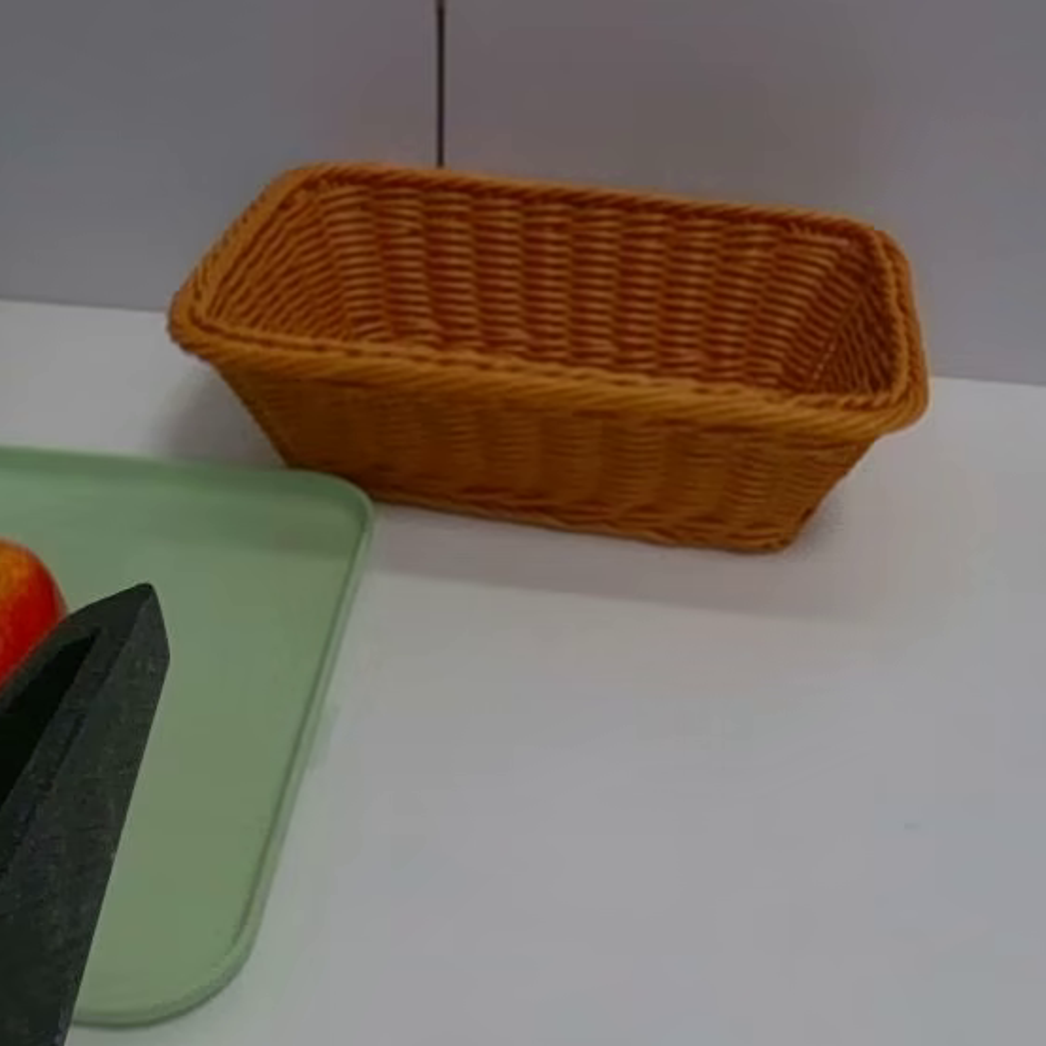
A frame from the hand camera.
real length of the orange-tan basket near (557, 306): 29 cm
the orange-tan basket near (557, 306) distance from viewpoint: 60 cm
